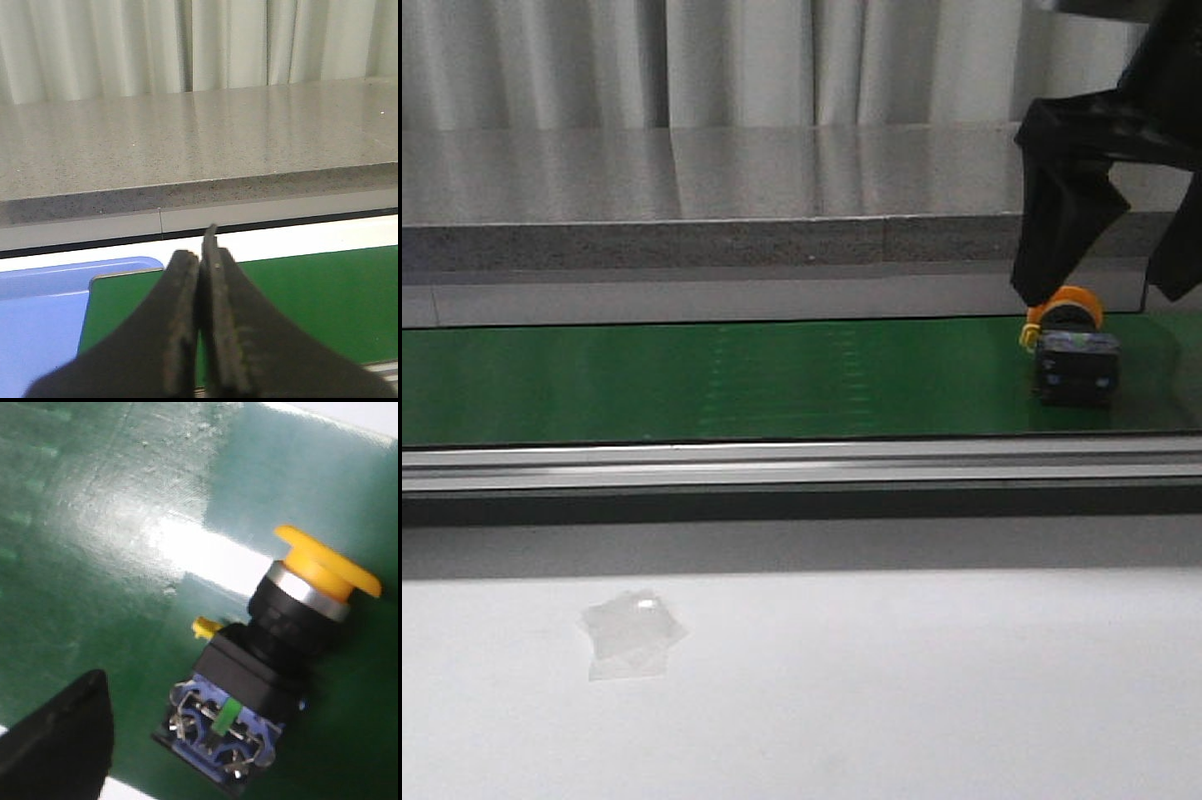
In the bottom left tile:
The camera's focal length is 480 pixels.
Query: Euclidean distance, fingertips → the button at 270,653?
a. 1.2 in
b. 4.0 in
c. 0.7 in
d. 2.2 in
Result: a.
